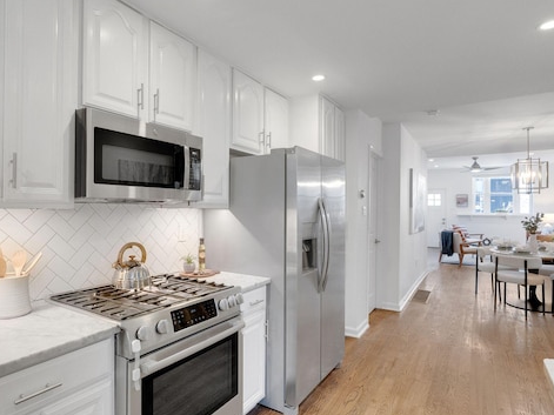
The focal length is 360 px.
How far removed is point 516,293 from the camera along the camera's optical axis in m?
6.15

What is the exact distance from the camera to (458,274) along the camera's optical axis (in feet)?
25.6

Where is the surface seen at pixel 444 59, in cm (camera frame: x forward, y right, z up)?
(267, 121, 108)

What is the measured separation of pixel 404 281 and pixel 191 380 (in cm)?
425

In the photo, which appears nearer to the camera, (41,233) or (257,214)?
(41,233)

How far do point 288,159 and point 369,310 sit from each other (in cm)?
325

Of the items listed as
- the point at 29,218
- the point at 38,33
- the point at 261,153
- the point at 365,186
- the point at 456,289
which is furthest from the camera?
the point at 456,289

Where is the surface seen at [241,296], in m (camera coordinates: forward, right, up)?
(2.11, -0.22, -0.53)

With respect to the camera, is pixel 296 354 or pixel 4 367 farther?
pixel 296 354

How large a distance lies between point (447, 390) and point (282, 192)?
2067 millimetres

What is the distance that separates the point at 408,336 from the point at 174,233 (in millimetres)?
2930

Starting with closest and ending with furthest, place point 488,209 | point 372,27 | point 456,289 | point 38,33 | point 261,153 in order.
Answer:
point 38,33 < point 372,27 < point 261,153 < point 456,289 < point 488,209

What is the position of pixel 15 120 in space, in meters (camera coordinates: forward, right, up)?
(1.37, -1.06, 0.35)

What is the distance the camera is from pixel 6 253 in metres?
1.61

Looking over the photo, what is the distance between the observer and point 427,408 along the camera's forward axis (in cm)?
264

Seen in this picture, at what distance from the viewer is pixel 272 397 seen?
8.21 feet

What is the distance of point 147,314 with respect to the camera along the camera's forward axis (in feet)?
5.06

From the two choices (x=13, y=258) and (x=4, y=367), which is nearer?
(x=4, y=367)

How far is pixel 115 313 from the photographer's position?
153cm

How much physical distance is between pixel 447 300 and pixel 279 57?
476cm

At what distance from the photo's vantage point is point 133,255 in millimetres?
2151

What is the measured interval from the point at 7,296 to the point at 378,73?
2.88m

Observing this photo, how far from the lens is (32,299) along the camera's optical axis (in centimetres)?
171
